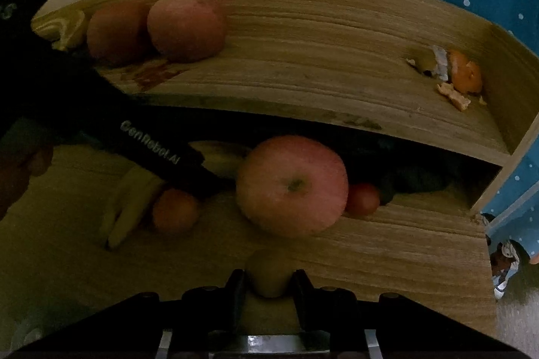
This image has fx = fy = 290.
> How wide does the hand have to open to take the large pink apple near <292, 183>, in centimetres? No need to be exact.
Close to 6 cm.
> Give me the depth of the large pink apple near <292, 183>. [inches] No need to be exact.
I'd say 6 in.
